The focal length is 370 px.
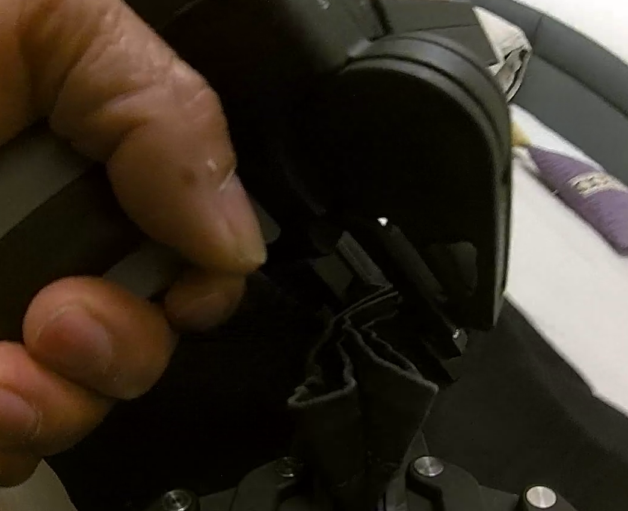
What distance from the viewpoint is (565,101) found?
1.735 meters

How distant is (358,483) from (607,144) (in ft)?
8.094

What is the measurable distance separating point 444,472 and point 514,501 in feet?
0.066

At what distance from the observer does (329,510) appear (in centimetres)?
7.1

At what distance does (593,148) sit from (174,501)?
2.484 m

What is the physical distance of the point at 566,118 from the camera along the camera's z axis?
1763 millimetres

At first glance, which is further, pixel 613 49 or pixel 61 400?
pixel 613 49

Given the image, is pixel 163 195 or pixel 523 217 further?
pixel 523 217

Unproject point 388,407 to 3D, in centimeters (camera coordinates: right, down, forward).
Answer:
(1.6, 3.2, 7.3)

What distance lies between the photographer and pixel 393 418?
0.073 m

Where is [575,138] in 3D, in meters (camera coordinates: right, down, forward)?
(1.555, -0.771, 1.767)

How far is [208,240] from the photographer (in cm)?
6.7

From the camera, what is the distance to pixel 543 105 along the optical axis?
1.822 metres

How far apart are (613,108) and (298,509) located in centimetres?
252.2

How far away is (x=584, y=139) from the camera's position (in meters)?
1.733

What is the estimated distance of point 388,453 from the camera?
0.238 ft

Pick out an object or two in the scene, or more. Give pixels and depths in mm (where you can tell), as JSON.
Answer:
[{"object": "pants", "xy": [360, 369]}, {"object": "purple pillow", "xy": [612, 207]}, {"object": "dark headboard", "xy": [594, 74], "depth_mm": 1567}]

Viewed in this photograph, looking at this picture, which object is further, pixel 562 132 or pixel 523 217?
pixel 562 132
